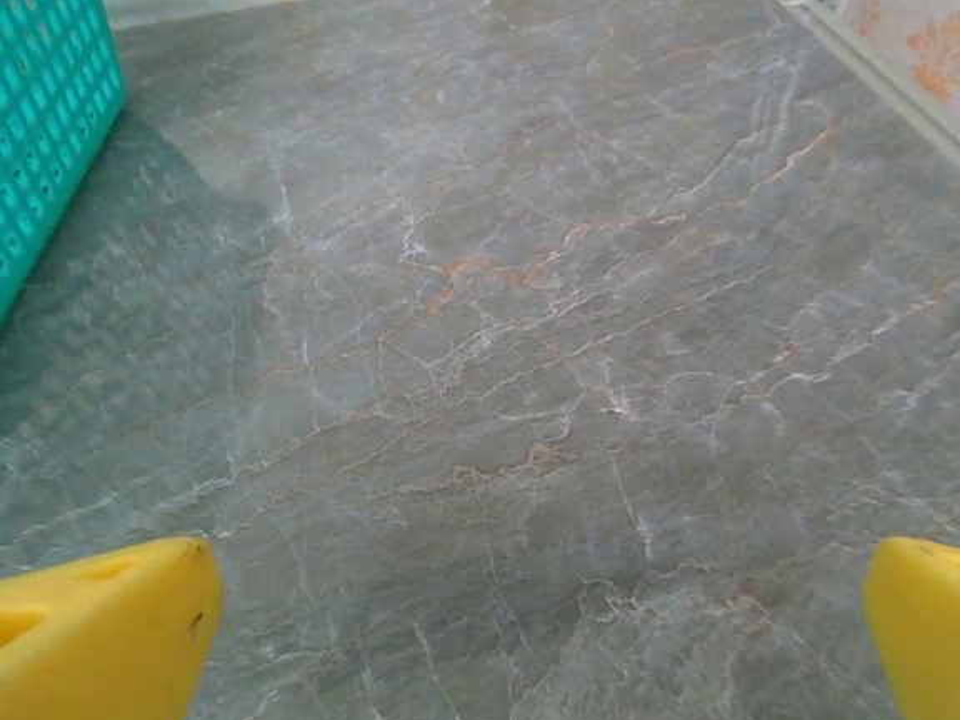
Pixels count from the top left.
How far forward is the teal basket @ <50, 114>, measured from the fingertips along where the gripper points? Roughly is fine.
About 20 centimetres, forward only.
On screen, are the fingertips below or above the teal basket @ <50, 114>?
In the photo, the fingertips are below the teal basket @ <50, 114>.
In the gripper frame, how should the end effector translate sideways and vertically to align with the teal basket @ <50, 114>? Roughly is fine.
Shift 19 centimetres to the left and 4 centimetres up.
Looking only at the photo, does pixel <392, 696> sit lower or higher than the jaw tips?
In the photo, pixel <392, 696> appears lower than the jaw tips.
